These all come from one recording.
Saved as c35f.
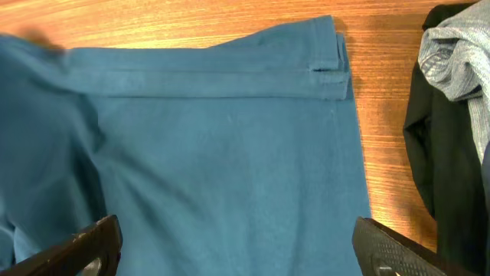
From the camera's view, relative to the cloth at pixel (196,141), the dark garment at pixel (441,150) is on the right.
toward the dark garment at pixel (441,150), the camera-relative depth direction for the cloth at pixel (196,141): closer
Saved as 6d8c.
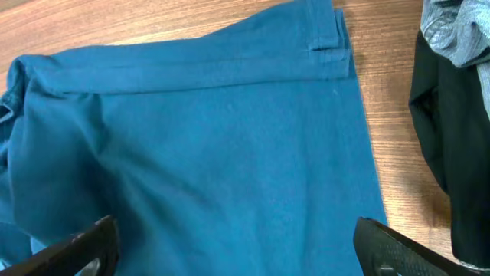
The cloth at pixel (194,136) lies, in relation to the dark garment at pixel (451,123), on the left side of it in the image.
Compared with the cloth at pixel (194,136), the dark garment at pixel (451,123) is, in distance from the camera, closer.
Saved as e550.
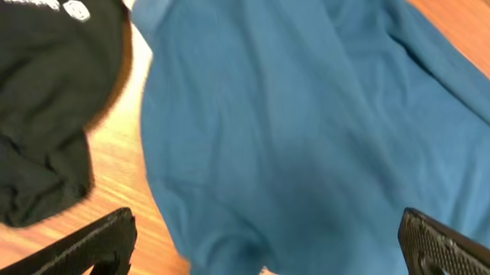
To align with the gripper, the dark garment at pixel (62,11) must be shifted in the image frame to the right.
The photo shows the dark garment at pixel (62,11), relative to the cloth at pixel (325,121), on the left.
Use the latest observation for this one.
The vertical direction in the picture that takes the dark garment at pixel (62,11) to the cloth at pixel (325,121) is down.
